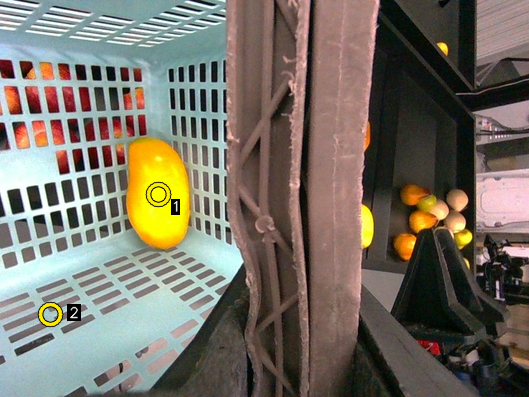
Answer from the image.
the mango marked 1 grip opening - 62 millimeters
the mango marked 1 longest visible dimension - 113 millimeters
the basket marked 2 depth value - 262 millimeters
